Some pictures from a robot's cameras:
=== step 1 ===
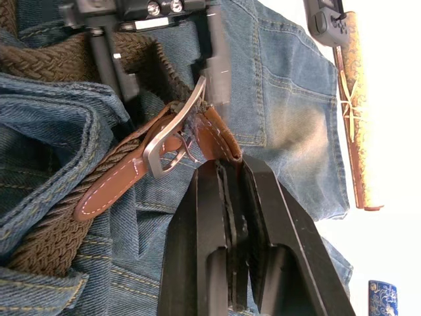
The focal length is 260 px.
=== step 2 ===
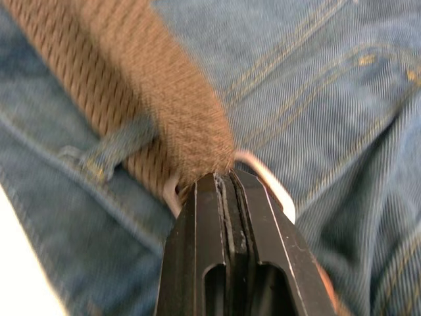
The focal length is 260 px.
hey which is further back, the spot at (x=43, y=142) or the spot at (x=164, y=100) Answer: the spot at (x=43, y=142)
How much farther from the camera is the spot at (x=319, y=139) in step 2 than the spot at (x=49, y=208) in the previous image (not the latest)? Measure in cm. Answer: 5.0 cm
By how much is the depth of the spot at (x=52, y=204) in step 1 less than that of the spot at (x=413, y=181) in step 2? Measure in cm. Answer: 4.1 cm
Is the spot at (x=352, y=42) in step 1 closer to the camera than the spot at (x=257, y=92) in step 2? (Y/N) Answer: N
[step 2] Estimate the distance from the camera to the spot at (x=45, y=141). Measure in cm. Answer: 13.5 cm
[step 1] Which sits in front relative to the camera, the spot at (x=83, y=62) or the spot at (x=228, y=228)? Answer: the spot at (x=228, y=228)
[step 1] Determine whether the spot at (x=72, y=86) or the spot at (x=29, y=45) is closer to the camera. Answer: the spot at (x=72, y=86)
